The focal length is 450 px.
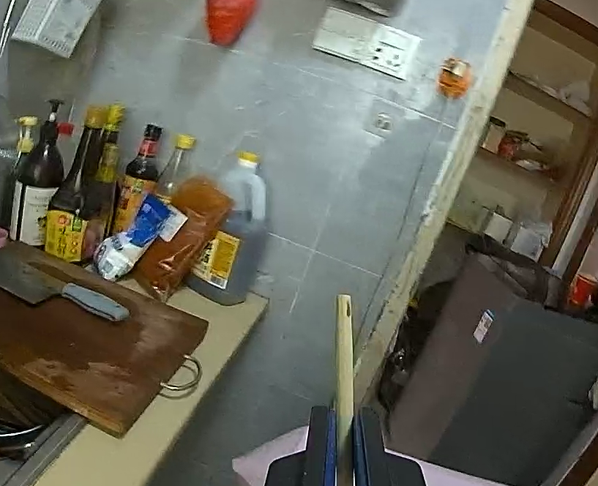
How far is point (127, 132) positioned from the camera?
82.5 centimetres

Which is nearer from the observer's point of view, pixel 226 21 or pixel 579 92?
pixel 226 21

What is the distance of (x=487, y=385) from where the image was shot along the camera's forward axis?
3.861 feet

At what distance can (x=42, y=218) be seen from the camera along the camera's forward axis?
2.209ft

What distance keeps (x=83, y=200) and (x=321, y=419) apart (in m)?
0.671

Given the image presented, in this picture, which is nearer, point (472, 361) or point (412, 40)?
point (412, 40)

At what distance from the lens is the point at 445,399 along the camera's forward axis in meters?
1.325

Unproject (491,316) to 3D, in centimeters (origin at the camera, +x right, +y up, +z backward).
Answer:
(56.1, -20.6, -122.2)

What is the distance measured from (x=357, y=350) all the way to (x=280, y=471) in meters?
0.786

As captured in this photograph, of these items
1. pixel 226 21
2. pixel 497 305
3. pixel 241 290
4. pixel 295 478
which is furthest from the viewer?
pixel 497 305

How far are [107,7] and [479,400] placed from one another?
1391mm

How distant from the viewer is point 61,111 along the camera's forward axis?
66.2cm

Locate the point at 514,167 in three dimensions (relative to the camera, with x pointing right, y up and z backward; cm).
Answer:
(102.1, 39.0, -197.7)

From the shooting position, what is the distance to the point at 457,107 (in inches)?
28.71

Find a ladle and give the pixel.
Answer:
(344, 366)

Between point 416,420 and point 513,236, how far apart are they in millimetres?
975

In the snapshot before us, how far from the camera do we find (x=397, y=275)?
810 mm

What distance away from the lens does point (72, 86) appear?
77.1 cm

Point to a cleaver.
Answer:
(50, 284)
